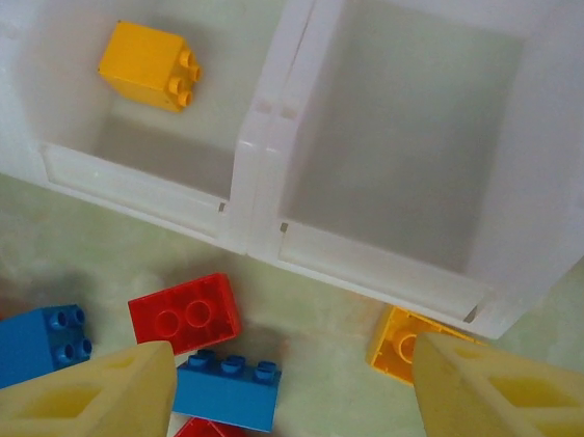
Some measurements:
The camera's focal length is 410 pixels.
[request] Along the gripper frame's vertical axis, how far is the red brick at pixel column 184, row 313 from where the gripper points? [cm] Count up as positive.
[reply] -6.3
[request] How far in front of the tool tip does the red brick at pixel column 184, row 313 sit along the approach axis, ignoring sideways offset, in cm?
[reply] 8.8
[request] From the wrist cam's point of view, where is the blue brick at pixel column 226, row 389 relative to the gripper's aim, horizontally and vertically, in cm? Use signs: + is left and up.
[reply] 2.9, -8.2
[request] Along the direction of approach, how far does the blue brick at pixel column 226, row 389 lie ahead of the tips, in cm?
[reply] 5.9
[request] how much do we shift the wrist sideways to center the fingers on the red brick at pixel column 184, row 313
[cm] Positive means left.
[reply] 5.2
